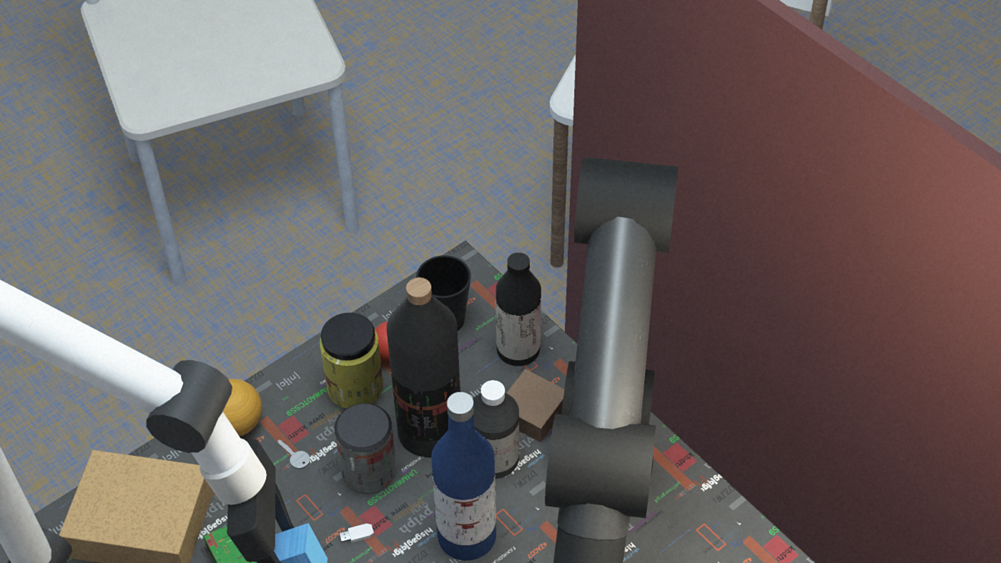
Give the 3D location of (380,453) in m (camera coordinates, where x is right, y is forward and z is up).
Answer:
(-0.154, 1.980, -0.219)

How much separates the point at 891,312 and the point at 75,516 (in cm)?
106.2

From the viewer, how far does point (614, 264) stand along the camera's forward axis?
170.7 centimetres

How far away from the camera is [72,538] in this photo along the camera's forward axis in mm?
1944

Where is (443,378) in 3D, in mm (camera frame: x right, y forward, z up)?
(-72, 1952, -122)

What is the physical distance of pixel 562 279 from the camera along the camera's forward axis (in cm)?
323.5

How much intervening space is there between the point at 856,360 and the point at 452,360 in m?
0.55

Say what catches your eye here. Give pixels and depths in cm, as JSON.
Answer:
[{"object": "bottle", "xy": [518, 313], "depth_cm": 208.0}, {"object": "USB stick", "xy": [357, 533], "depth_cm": 200.1}]

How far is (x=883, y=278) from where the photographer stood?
1930 mm

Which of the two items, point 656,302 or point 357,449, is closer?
point 357,449

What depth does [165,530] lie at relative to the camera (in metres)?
1.95

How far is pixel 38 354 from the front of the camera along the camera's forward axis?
137.0 centimetres

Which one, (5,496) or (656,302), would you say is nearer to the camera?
(5,496)

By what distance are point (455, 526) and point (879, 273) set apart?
615 millimetres

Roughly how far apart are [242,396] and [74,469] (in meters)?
1.03

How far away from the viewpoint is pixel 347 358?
2037 mm

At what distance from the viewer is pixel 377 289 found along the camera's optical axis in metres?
3.22

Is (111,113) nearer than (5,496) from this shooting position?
No
